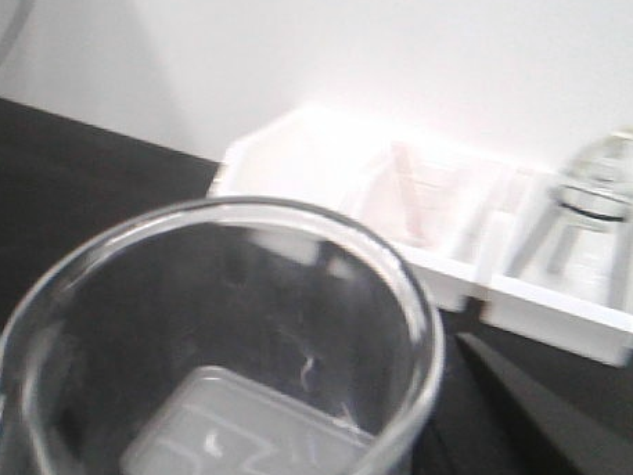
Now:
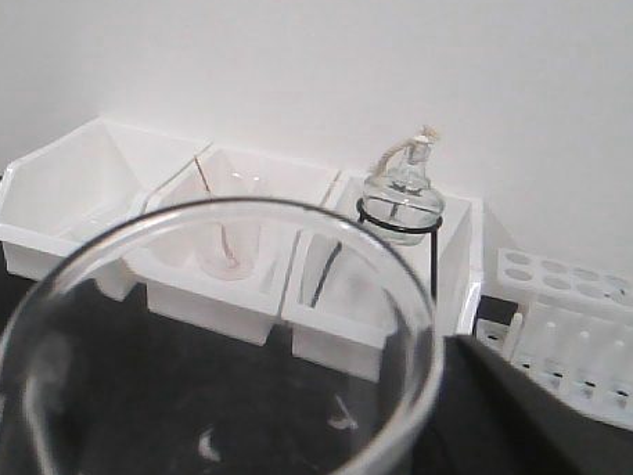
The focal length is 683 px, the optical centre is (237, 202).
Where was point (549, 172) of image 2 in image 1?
out of view
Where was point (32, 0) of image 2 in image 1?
[251, 4]
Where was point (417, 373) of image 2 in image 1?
on the gripper
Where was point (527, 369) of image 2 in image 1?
out of view
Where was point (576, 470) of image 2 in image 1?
on the gripper
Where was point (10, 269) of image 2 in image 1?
hidden
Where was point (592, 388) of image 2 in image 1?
out of view
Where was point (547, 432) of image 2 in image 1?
on the gripper
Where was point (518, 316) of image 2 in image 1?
out of view
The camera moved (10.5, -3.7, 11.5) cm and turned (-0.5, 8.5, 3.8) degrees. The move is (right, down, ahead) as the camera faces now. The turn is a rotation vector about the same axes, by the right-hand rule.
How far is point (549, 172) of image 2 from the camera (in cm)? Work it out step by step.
In image 1: out of view, so can't triangulate
Depth by eye ≈ 70.5 cm
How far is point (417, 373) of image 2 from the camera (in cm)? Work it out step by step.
In image 1: it moves with the camera, so can't triangulate
Depth by eye ≈ 10.3 cm
